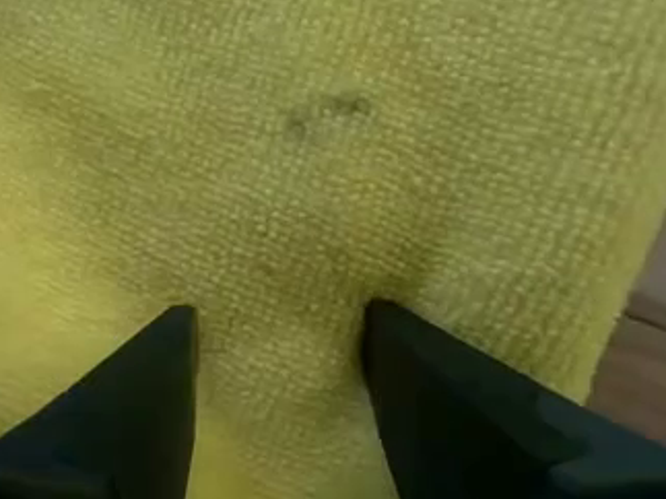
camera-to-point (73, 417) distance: 65 mm
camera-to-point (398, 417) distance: 95 mm
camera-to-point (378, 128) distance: 106 mm
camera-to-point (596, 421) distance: 73 mm
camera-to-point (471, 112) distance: 105 mm
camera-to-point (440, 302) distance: 106 mm
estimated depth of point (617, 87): 104 mm
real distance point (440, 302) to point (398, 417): 20 mm
